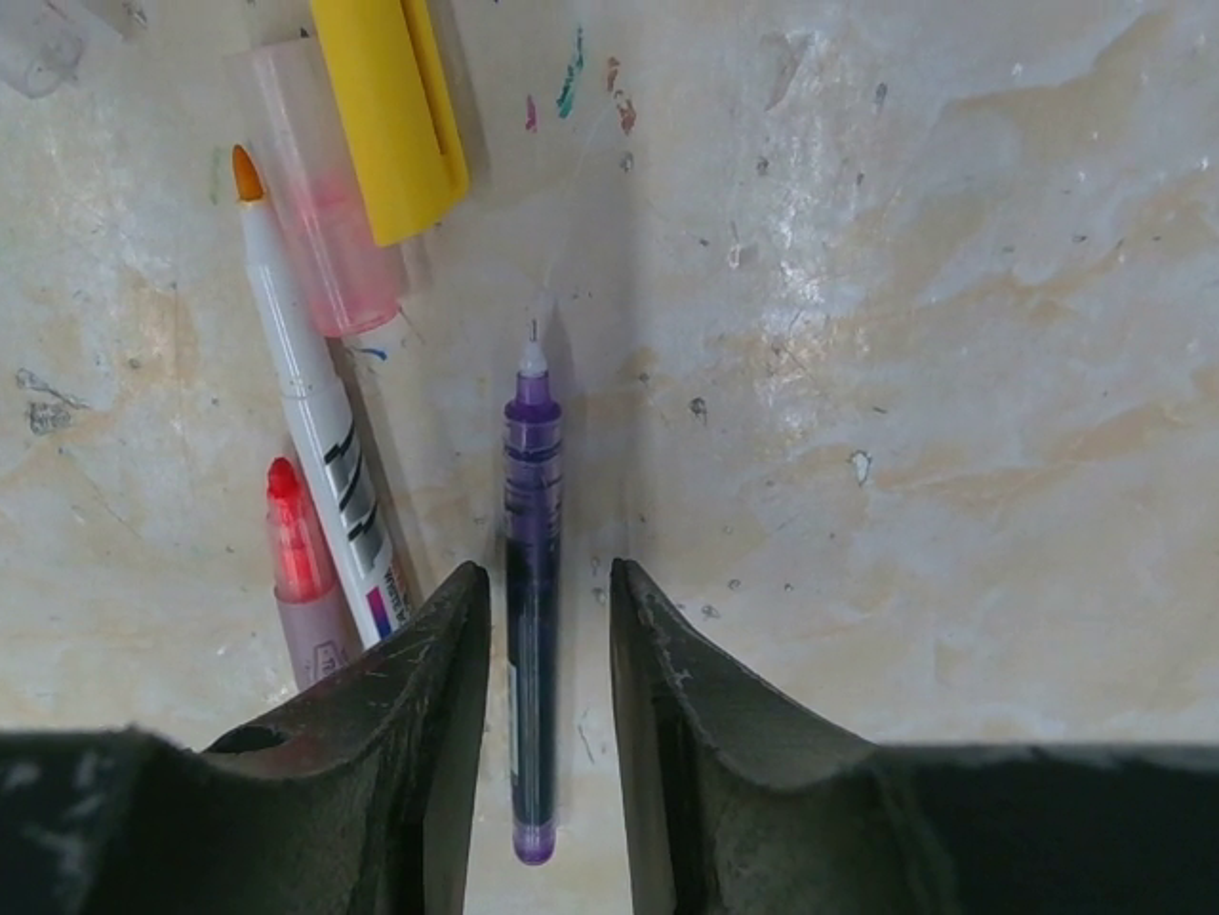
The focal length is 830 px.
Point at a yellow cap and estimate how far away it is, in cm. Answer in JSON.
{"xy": [378, 39], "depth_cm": 10.3}
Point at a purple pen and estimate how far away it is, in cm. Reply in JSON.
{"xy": [528, 410], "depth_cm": 12.9}
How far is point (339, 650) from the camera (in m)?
0.153
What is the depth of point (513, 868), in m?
0.195
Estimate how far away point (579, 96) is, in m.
0.113
